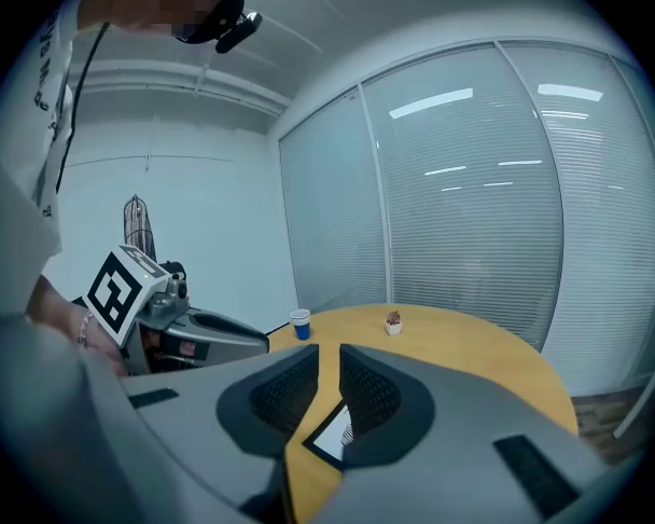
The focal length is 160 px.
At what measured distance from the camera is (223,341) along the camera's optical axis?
130 millimetres

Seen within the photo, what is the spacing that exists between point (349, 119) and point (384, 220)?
2.969 feet

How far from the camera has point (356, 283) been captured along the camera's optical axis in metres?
1.33

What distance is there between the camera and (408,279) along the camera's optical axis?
41.12 inches

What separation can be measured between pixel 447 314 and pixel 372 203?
33.50 inches

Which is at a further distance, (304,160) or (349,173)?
(304,160)

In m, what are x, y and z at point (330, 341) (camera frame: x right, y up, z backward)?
(0.011, -0.299, -0.580)

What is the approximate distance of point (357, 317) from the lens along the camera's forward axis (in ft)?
2.47

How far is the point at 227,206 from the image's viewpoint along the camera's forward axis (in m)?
1.50

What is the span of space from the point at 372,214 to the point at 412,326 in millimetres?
807

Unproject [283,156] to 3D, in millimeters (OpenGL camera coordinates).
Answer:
(-496, 1204, -1640)

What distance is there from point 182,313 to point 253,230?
5.732ft

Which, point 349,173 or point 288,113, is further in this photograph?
point 288,113

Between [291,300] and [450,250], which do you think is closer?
[450,250]

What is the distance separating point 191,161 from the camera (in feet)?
3.92

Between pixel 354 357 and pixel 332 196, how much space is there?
1383 millimetres

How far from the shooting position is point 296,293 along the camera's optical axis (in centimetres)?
186.7

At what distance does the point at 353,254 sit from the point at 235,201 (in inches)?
54.22

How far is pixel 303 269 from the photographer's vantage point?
1721mm

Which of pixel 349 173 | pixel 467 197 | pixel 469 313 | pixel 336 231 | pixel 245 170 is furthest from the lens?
pixel 245 170

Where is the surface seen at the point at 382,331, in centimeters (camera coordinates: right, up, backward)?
(22.1, -27.7, -60.4)

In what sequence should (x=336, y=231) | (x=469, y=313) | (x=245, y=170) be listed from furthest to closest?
1. (x=245, y=170)
2. (x=336, y=231)
3. (x=469, y=313)

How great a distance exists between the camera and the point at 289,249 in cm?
181.1
